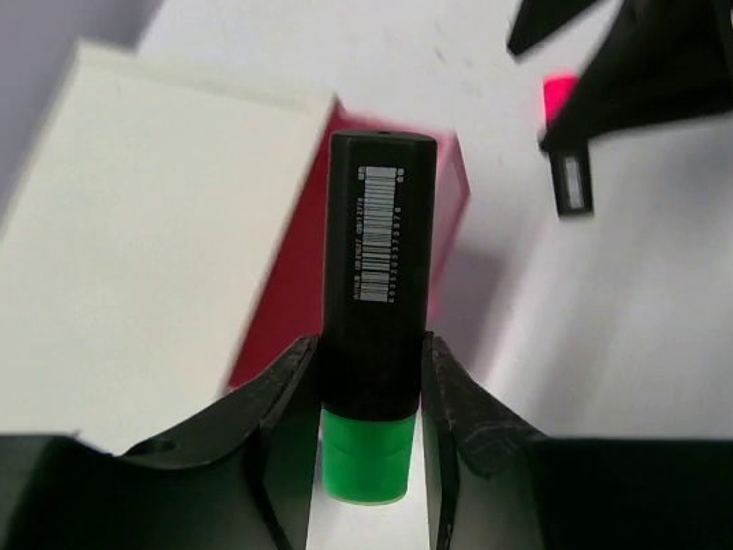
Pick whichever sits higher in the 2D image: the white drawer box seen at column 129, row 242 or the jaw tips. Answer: In the 2D image, the white drawer box seen at column 129, row 242 appears higher than the jaw tips.
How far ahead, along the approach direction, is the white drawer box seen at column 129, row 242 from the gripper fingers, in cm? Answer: 10.9 cm or so.
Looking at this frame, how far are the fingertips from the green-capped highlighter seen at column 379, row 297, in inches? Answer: About 1.0 in straight-line.
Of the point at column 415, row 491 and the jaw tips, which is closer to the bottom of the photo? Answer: The point at column 415, row 491 is closer to the bottom edge than the jaw tips.
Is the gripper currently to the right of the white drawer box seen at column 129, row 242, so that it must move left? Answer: yes
